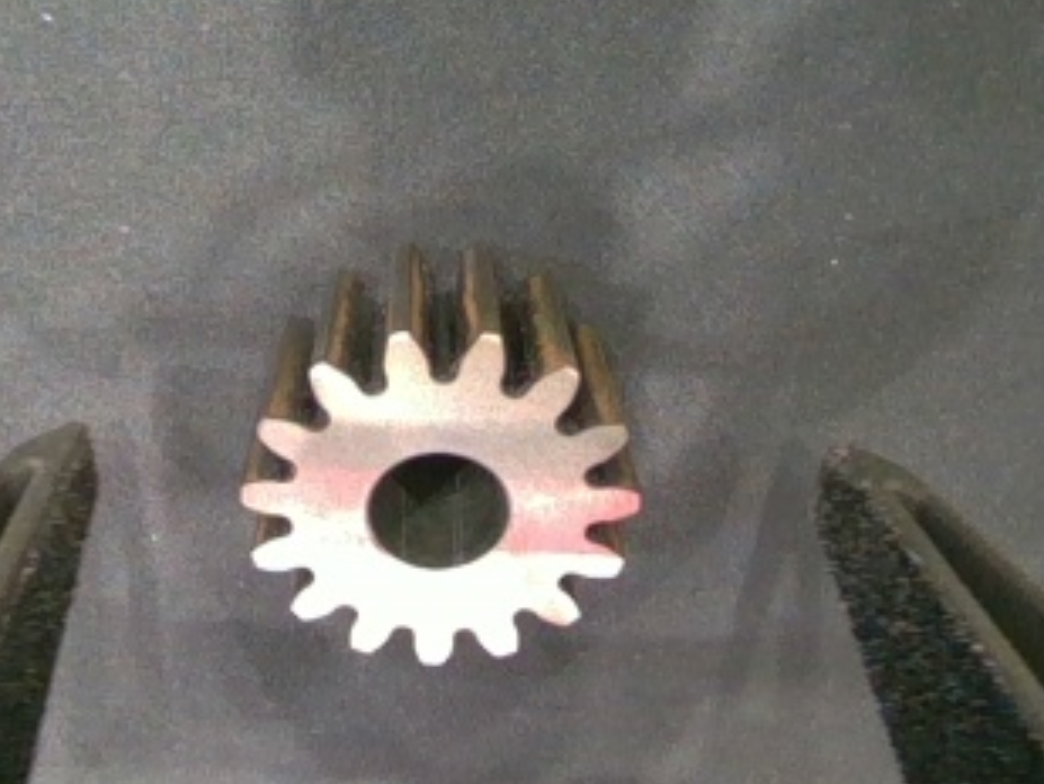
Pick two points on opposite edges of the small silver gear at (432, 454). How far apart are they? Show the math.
Actual size: about 3.9 cm
Edge pixels: (269, 409), (637, 511)
Size in the image = sqrt((637 - 269)^2 + (511 - 409)^2) = 382 px
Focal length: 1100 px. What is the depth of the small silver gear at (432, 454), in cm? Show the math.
Depth = focal length * actual size / size in the image = 1100 * 3.9 / 382 = 11.2 cm
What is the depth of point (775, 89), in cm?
11.5
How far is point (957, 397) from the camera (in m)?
0.134
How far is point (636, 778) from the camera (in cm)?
17.3
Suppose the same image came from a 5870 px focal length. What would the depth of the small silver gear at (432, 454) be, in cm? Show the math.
Depth = focal length * actual size / size in the image = 5870 * 3.9 / 382 = 59.9 cm
